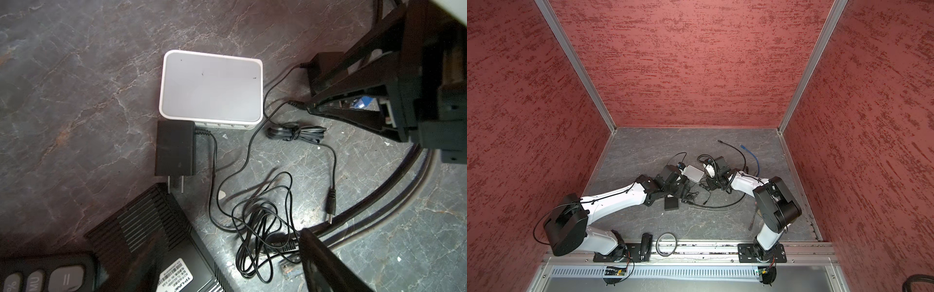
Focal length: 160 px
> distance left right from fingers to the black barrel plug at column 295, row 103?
7.9 cm to the right
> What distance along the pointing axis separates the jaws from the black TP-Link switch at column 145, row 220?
around 3.7 cm
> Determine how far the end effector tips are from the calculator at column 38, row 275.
around 16.4 cm
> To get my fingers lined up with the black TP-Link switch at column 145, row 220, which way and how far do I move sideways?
7.1 cm to the left
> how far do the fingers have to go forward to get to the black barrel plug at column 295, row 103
around 13.7 cm
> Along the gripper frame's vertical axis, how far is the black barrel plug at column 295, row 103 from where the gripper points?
4.0 cm up
